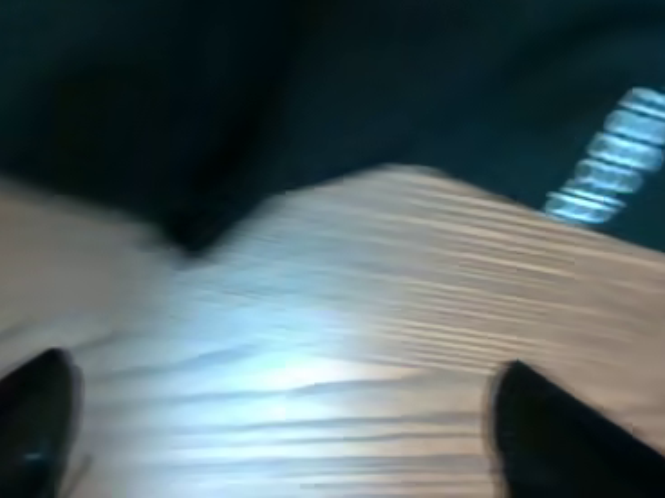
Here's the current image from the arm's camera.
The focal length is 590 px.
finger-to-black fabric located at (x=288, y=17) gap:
117 mm.
